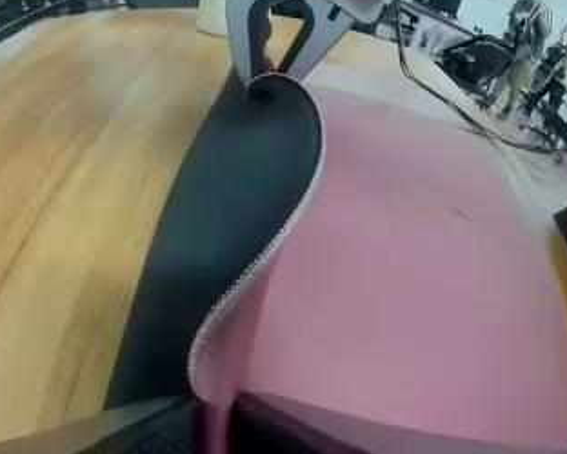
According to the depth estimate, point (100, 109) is 0.234 m from the camera.
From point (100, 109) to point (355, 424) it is 0.320 m.
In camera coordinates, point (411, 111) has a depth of 0.365 m.
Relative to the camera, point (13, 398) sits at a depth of 0.077 m.
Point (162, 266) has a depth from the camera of 0.136 m.
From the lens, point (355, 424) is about 0.071 m away.
